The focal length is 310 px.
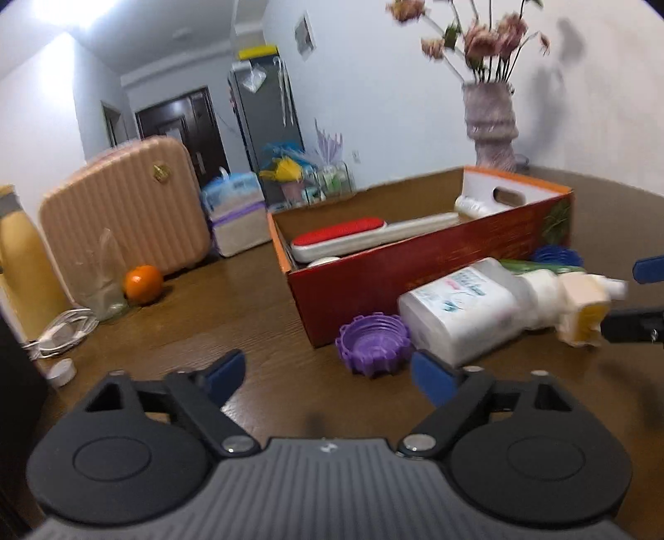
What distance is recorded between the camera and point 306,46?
1888mm

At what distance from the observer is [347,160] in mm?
2103

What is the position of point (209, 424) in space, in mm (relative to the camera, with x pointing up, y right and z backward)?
(-36, -30, -66)

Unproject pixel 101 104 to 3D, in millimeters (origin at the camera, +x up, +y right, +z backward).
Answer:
(1873, -2503, -2267)

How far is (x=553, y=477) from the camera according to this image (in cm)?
3.9

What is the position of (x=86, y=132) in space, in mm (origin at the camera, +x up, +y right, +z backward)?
(1293, -2194, -1887)

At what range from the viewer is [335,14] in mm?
1371

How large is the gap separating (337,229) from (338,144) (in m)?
1.95

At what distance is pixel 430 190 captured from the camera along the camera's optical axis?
0.47 metres

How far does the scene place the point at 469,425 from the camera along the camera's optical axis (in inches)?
2.76

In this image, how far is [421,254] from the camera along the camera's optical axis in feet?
0.80

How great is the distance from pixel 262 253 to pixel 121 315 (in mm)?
258

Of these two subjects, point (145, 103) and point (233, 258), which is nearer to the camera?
point (233, 258)

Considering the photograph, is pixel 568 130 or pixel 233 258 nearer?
pixel 233 258

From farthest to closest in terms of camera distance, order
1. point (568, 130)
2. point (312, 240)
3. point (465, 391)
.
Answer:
1. point (568, 130)
2. point (312, 240)
3. point (465, 391)

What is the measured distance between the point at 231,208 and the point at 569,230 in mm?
509

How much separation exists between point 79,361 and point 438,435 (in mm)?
449

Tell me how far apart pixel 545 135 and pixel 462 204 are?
546 mm

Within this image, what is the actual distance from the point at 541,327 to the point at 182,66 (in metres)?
5.11

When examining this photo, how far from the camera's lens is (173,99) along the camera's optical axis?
11.884 feet

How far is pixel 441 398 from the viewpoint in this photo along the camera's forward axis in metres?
0.11

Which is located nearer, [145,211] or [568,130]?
[145,211]

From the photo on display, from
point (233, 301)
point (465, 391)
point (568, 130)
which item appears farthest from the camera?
point (568, 130)
